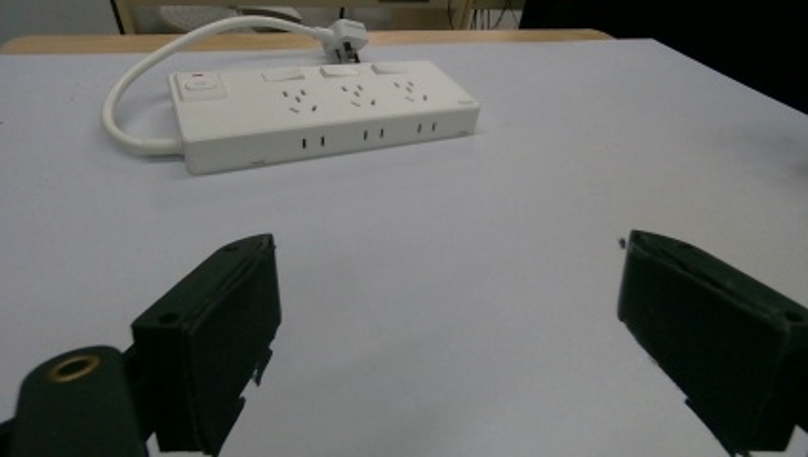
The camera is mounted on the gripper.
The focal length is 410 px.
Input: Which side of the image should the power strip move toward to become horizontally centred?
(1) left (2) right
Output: 2
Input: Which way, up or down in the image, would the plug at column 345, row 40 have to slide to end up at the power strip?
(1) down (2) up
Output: 1
